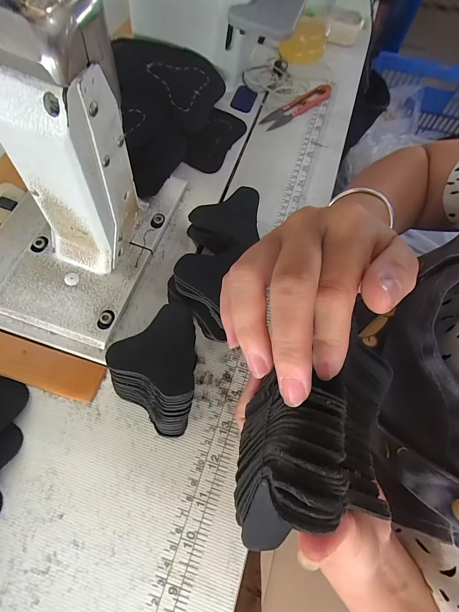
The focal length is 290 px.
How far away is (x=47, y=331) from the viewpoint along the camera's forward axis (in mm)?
245

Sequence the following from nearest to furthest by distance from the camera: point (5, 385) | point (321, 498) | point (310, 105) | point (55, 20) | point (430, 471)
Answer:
point (321, 498), point (55, 20), point (430, 471), point (5, 385), point (310, 105)

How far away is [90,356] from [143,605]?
17.5 cm

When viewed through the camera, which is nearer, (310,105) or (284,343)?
(284,343)

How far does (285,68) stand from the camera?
1.471 feet

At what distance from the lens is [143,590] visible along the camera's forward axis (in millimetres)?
192

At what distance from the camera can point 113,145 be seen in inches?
7.49

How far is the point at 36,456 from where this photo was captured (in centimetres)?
22.2

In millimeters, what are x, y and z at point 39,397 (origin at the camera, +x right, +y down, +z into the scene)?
(-157, 75, 239)

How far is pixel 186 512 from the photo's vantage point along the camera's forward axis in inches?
8.28

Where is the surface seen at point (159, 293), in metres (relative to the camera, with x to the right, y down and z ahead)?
(-0.066, -0.012, 0.276)

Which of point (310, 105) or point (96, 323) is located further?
point (310, 105)

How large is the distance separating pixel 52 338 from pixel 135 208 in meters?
0.134

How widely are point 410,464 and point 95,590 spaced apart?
0.230 m

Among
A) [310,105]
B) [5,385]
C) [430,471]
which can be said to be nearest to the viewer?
[430,471]

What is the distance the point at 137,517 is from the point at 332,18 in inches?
30.11

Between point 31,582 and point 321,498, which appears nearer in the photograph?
point 321,498

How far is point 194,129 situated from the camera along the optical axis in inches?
13.08

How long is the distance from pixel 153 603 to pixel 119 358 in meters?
0.162

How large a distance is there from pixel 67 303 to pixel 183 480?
0.568 feet

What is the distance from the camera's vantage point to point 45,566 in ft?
0.641

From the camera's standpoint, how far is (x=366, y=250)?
12.5 cm

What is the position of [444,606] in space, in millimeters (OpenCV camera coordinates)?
(131, 183, 175)
